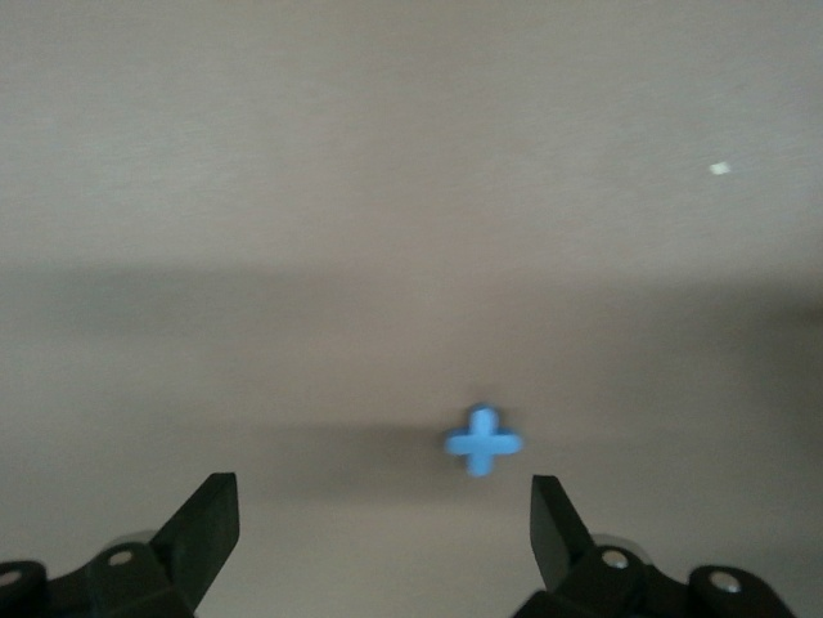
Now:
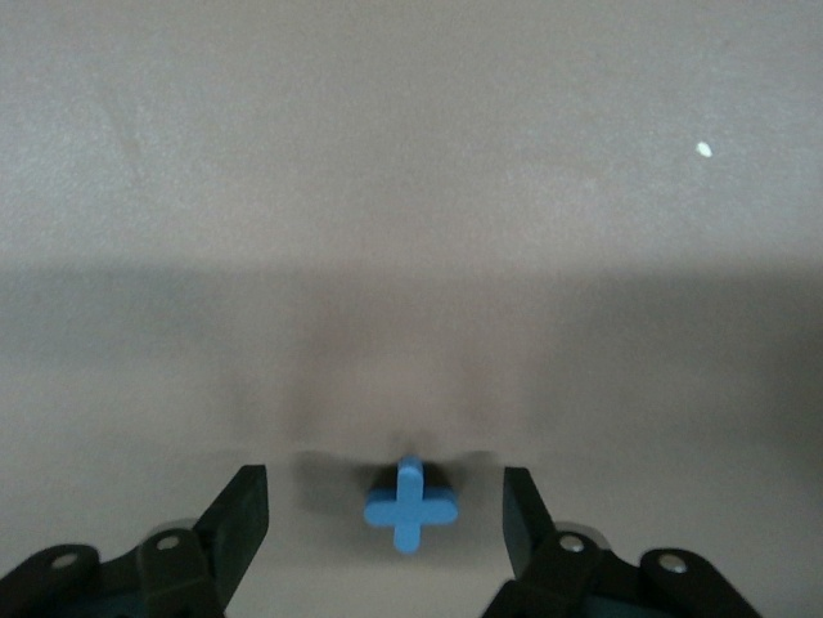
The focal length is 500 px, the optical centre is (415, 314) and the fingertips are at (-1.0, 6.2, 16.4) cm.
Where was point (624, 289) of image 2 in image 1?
[651, 277]
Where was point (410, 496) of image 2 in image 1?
[483, 431]
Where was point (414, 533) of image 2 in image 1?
[487, 461]
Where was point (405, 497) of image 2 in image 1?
[479, 432]
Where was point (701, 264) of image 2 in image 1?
[715, 258]
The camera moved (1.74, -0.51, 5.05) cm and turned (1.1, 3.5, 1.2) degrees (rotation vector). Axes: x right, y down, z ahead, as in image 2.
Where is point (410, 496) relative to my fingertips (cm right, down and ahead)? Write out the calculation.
Same point in image 1: (483, 431)
Lens distortion: small
With the camera's turn undone = (483, 431) rotated by (-1.1, -3.5, -1.2) degrees = (455, 439)
Shift in y = 439 - 496 = -57 px
Pixels from centre = 439 - 314 = 125 px
Depth = (focal length * move down - pixels from centre * move ahead) / shift = (500 * (-0.51) - 125 * 5.05) / (-57) = (-255 - 631.25) / (-57) = -886.25 / (-57) = 15.5 cm
Right of the camera = (x - centre x) * depth / focal length = (410 - 415) * 15.5 / 500 = -0.2 cm
Down from the camera = (y - centre y) * depth / focal length = (496 - 314) * 15.5 / 500 = 5.6 cm
From the fingertips = (right, down, depth) - fingertips = (-0.2, 5.6, 15.5) - (-1.0, 6.2, 16.4) = (0.8, -0.6, -0.9) cm
Would closing now pinch that exact spot? yes
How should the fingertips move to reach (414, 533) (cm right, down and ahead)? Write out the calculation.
Same point in image 1: (487, 461)
Lens distortion: small
With the camera's turn undone = (487, 461) rotated by (-1.1, -3.5, -1.2) degrees = (460, 469)
Shift in y = 469 - 533 = -64 px
Pixels from centre = 469 - 314 = 155 px
Depth = (focal length * move down - pixels from centre * move ahead) / shift = (500 * (-0.51) - 155 * 5.05) / (-64) = (-255 - 782.75) / (-64) = -1037.75 / (-64) = 16.2 cm
Right of the camera = (x - centre x) * depth / focal length = (414 - 415) * 16.2 / 500 = 0.0 cm
Down from the camera = (y - centre y) * depth / focal length = (533 - 314) * 16.2 / 500 = 7.1 cm
From the fingertips = (right, down, depth) - fingertips = (0.0, 7.1, 16.2) - (-1.0, 6.2, 16.4) = (1.0, 0.9, -0.2) cm
Would closing now pinch that exact spot? yes
